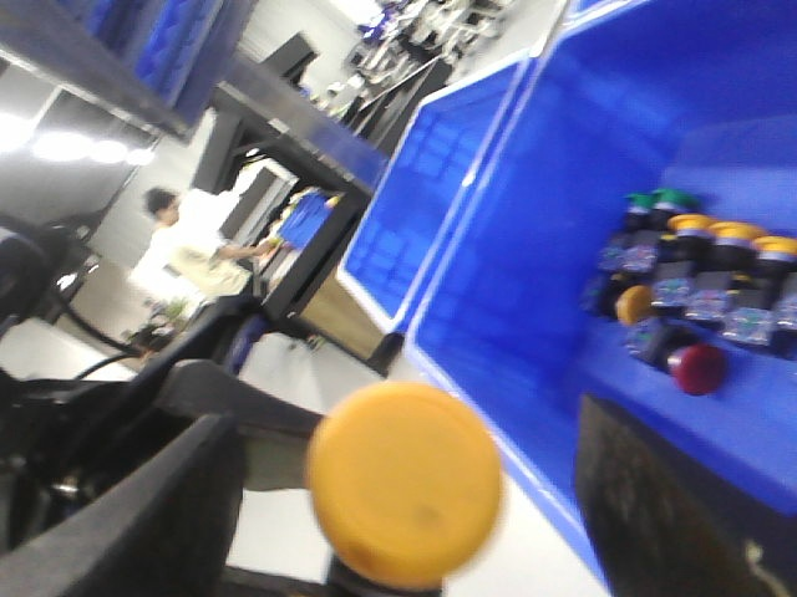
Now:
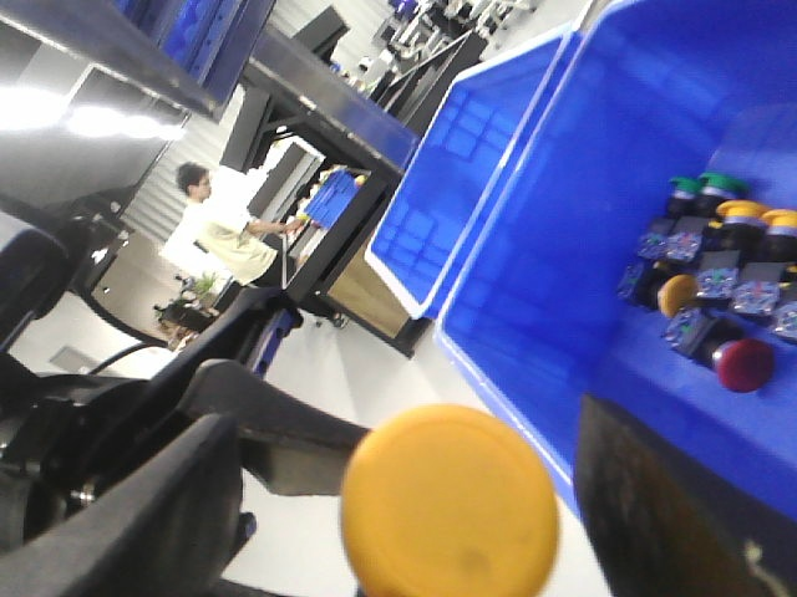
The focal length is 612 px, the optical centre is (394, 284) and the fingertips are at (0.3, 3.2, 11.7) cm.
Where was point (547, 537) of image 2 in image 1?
[491, 495]
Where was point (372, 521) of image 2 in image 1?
[337, 483]
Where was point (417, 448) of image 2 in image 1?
[377, 417]
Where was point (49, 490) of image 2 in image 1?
[32, 483]
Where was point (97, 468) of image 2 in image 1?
[79, 461]
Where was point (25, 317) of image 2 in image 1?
[7, 320]
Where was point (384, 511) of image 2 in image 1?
[347, 473]
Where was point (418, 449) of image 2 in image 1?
[378, 419]
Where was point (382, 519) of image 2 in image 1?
[346, 480]
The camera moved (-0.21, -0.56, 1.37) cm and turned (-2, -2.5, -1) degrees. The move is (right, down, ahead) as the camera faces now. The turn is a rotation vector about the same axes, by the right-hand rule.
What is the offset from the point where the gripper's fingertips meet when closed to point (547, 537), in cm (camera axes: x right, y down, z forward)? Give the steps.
Same point in image 1: (491, 495)
Lens distortion: small
Without the rotation = (491, 495) rotated by (2, 2.5, 1) degrees = (514, 475)
Shift in y = 475 - 537 = -62 px
Pixels from centre = 475 - 284 = 191 px
Depth = (focal length × move down - pixels from centre × move ahead) / shift = (612 × (-0.56) - 191 × 1.37) / (-62) = (-342.72 - 261.67) / (-62) = -604.39 / (-62) = 9.7 cm
Right of the camera = (x - centre x) × depth / focal length = (547 - 394) × 9.7 / 612 = 2.4 cm
Down from the camera = (y - centre y) × depth / focal length = (537 - 284) × 9.7 / 612 = 4.0 cm
From the fingertips = (right, down, depth) - fingertips = (2.4, 4.0, 9.7) - (0.3, 3.2, 11.7) = (2.1, 0.8, -2.0) cm
Between the fingers? maybe
